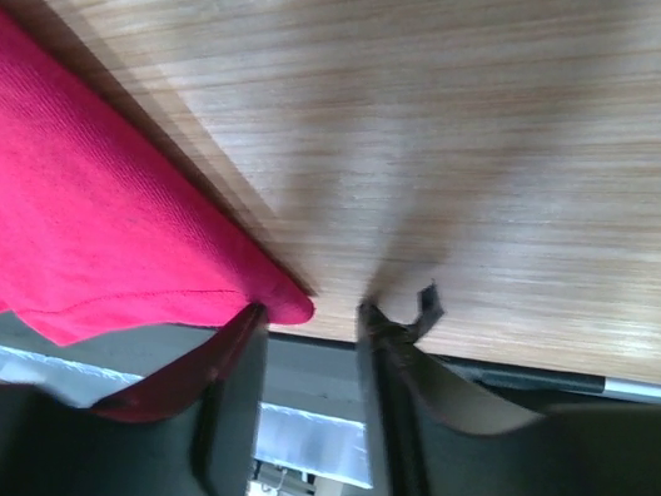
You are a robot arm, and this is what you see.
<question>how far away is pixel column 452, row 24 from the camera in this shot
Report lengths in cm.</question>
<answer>around 6.3 centimeters</answer>
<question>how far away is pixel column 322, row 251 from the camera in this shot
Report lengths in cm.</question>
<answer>around 12.4 centimeters</answer>
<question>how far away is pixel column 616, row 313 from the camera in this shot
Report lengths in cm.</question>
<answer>around 11.4 centimeters</answer>
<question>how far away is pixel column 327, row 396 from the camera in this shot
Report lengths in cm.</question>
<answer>around 24.6 centimeters</answer>
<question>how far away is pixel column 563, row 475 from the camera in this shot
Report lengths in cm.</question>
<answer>around 3.2 centimeters</answer>
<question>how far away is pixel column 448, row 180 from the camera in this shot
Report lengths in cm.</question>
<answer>around 8.9 centimeters</answer>
